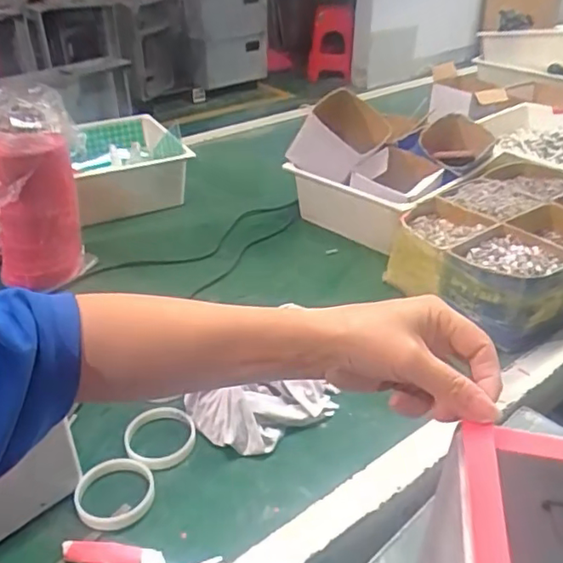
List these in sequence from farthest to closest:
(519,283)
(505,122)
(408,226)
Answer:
(505,122), (408,226), (519,283)

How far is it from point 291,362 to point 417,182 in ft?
2.616

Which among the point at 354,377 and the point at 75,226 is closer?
the point at 354,377

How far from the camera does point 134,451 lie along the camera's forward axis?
684mm

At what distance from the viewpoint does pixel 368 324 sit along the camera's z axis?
333mm

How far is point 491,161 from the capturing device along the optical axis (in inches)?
45.81

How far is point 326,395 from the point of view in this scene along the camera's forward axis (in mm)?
771

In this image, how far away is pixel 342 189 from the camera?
1.066 metres

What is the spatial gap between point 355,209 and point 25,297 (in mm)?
789

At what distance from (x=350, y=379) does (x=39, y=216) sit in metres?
0.753

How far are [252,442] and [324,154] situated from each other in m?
0.550

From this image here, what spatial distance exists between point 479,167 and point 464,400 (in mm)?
890

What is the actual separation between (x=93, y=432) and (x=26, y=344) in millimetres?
402

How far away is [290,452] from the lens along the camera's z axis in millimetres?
706

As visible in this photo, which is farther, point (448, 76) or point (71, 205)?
point (448, 76)

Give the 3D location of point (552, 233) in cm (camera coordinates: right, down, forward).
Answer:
(45.2, -8.0, 98.9)

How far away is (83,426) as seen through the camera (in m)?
0.726

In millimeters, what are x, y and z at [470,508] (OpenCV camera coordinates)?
(94, 113, 295)

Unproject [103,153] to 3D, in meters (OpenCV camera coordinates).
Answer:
(-0.379, -0.272, 1.260)

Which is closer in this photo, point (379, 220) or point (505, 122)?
point (379, 220)

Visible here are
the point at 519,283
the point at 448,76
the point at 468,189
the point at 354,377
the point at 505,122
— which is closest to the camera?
the point at 354,377

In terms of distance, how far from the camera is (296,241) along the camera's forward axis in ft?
3.716

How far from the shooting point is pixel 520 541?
409 millimetres
